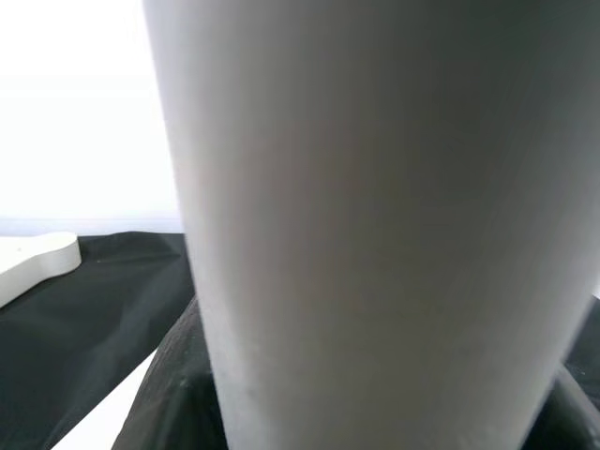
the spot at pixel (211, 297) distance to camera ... 6.2 cm.
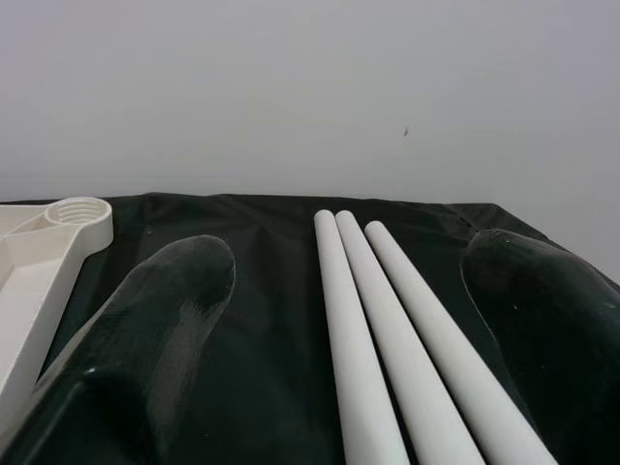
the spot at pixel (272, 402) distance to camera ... 26.7 cm.
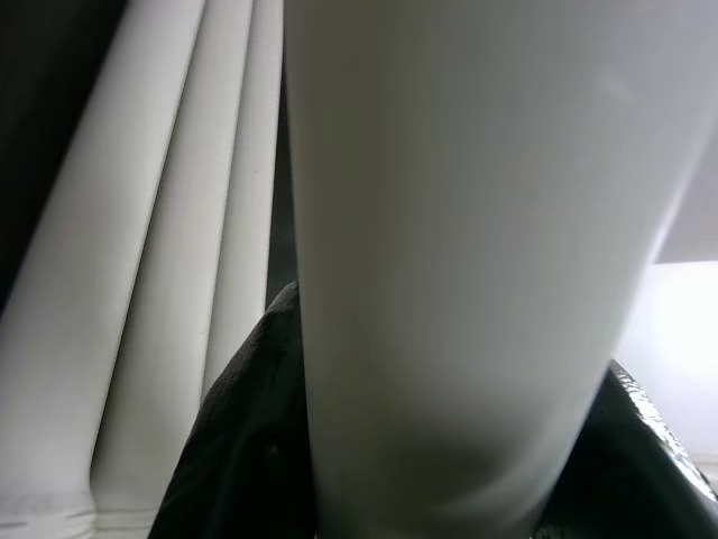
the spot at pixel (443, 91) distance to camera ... 4.7 cm.
